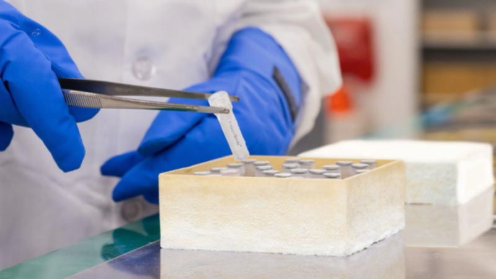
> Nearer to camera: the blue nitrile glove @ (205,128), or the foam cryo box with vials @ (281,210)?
the foam cryo box with vials
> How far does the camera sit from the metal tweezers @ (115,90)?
~665 millimetres
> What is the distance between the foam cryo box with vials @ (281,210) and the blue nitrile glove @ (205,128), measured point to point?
~169 millimetres
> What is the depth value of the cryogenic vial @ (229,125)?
~744 millimetres
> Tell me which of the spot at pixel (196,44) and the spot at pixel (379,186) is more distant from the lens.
the spot at pixel (196,44)
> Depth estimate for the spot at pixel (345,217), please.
~649 millimetres
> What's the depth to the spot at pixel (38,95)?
~685 millimetres
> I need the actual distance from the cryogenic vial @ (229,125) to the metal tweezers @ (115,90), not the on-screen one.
~105 millimetres
